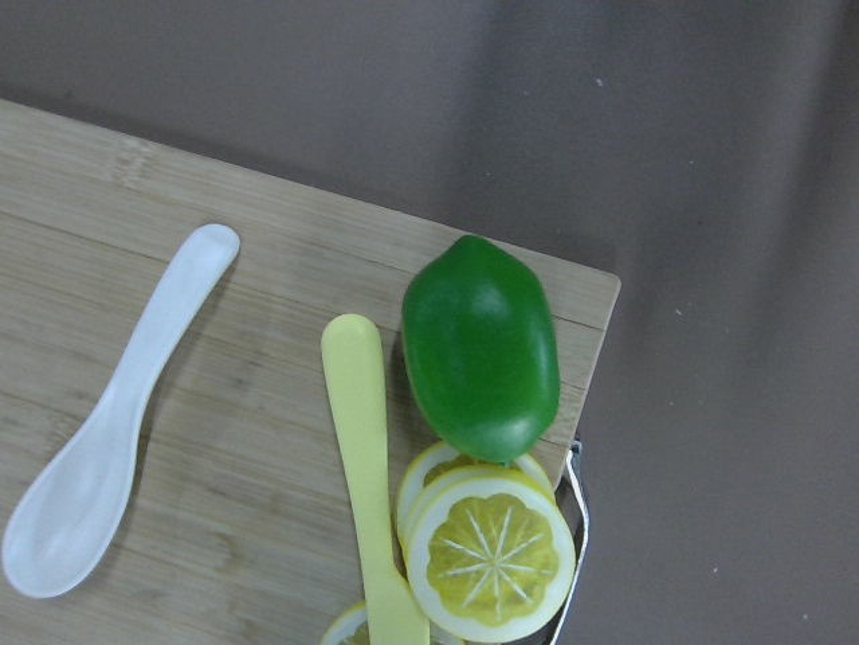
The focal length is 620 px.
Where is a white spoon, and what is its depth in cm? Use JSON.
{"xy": [63, 523], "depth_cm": 22.3}
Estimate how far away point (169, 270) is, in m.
0.213
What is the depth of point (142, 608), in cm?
23.4
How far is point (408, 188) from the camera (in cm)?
23.4
